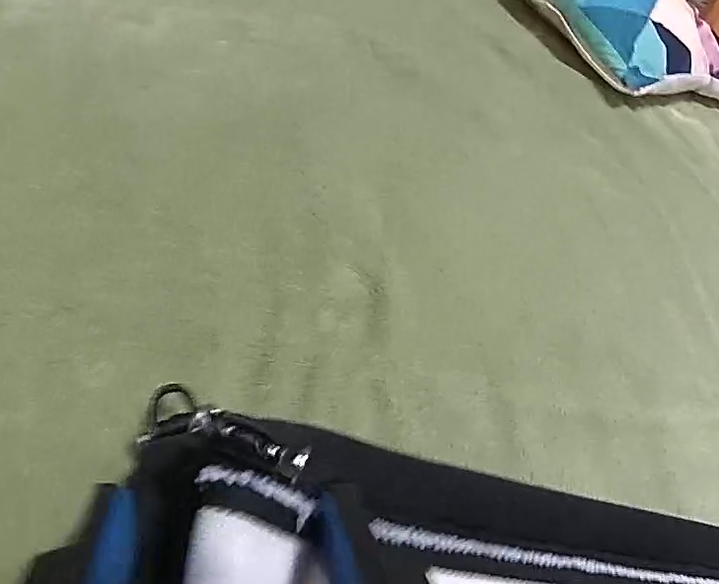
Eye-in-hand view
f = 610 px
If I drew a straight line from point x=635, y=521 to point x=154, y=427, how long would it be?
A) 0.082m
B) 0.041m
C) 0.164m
C) 0.164m
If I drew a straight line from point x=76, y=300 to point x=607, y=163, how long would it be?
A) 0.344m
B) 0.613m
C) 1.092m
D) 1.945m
A) 0.344m
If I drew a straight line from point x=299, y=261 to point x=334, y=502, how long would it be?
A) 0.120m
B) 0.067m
A) 0.120m
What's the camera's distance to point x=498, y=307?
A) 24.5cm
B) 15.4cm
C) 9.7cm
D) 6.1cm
A) 24.5cm
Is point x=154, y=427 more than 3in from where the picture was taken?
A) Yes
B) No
A) Yes
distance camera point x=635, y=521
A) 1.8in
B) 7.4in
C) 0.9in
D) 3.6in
B) 7.4in
